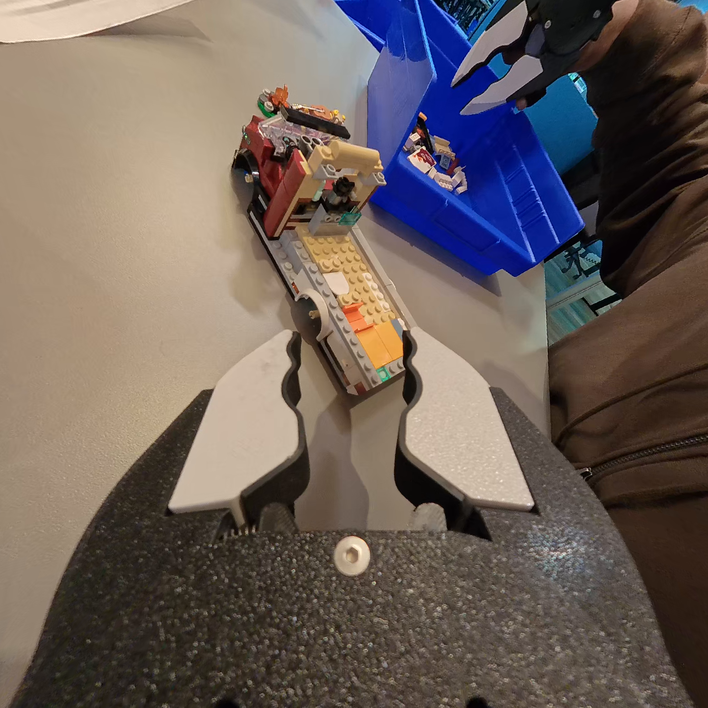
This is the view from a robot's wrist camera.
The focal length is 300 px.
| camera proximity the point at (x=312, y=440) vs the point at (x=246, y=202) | The point at (x=312, y=440). |
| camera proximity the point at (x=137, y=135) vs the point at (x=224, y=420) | The point at (x=224, y=420). |
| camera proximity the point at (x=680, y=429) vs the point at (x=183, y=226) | The point at (x=183, y=226). |
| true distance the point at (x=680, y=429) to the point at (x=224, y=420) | 12 inches. |
